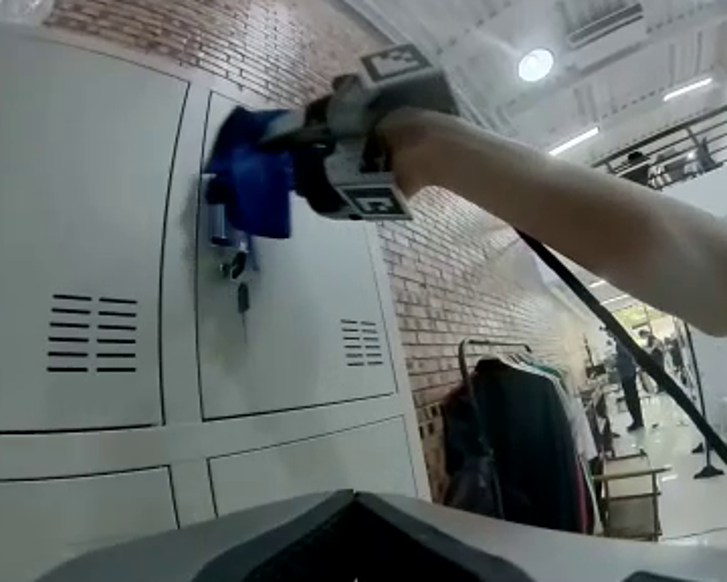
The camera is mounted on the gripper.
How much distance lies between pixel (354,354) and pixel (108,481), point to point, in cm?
It's about 28.4cm.
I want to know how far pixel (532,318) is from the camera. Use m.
I'd estimate 2.935m.
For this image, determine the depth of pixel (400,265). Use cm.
136.6cm, roughly.
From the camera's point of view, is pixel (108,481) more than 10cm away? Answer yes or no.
yes
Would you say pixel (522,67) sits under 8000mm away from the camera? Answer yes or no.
yes
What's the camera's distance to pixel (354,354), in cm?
Somewhere near 37.1cm.
